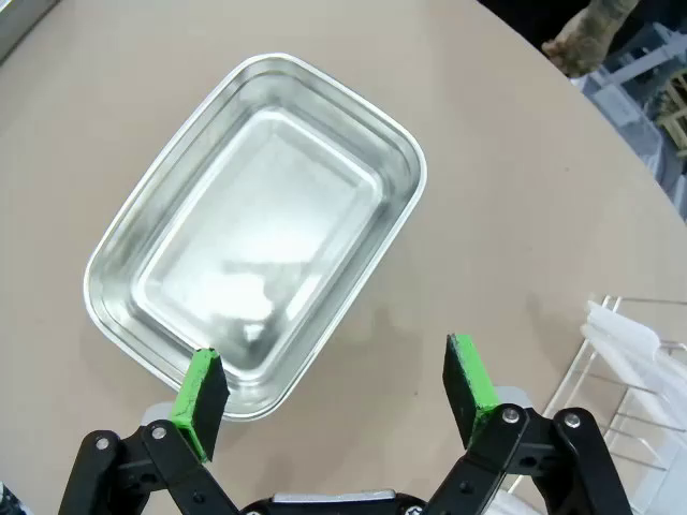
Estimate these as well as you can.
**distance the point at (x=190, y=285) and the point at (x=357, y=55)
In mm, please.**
The straight-line distance between the point at (x=190, y=285) and the point at (x=357, y=55) is 208 millimeters.

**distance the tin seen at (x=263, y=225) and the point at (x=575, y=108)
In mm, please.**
The straight-line distance between the tin seen at (x=263, y=225) and the point at (x=575, y=108) is 308 millimeters.

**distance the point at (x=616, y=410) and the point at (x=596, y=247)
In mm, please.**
The straight-line distance between the point at (x=616, y=410) and the point at (x=596, y=247) is 156 millimeters.

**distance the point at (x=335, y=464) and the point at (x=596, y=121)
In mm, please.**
The straight-line distance between the point at (x=335, y=464) and the point at (x=596, y=121) is 384 millimeters.

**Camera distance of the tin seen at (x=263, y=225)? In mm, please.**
From where the picture was taken, the tin seen at (x=263, y=225) is about 245 millimeters away.

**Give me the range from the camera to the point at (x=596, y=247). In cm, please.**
The point at (x=596, y=247) appears at a camera distance of 29.6 centimeters.

